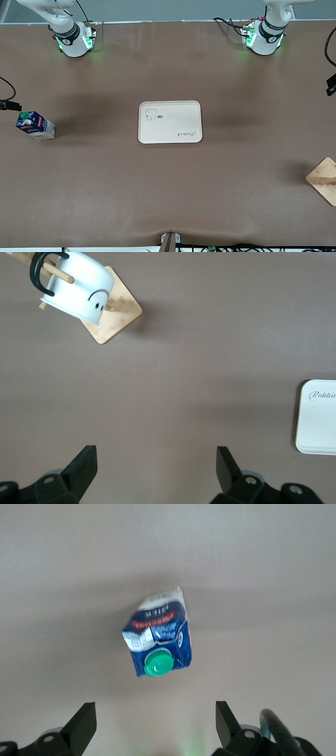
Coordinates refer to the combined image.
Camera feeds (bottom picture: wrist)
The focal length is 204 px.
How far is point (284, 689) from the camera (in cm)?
48.2
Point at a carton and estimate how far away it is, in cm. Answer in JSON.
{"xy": [158, 639], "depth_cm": 22.2}
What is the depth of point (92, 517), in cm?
35.1
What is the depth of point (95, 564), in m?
0.38
